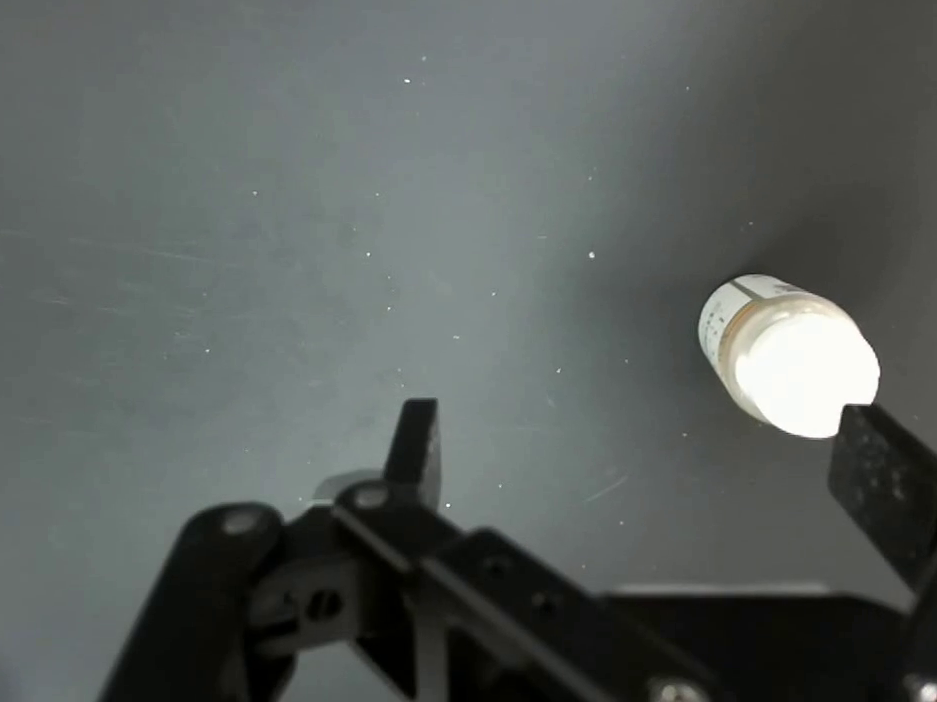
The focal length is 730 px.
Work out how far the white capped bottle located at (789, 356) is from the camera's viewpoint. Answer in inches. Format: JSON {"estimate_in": 9.8}
